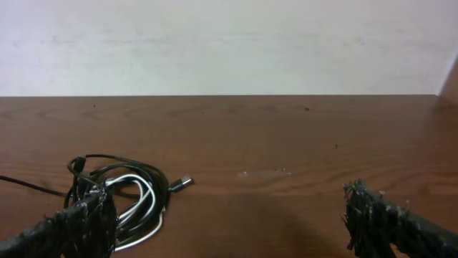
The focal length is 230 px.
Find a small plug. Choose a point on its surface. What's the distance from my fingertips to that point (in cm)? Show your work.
Where the fingertips would meet: at (226, 213), depth ≈ 9.5 cm
Small plug: at (182, 183), depth ≈ 32.8 cm
Ahead = object depth − fingertip depth = 32.8 − 9.5 = 23.3 cm
Right of the fingertips ≈ -6.3 cm
Down from the fingertips ≈ 4.3 cm
Total distance = √(ahead² + right² + down²) = √(23.3² + (-6.3)² + 4.3²) = 24.5 cm
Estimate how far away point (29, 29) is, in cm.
53.0
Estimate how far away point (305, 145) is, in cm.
41.7
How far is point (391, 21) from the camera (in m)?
0.517
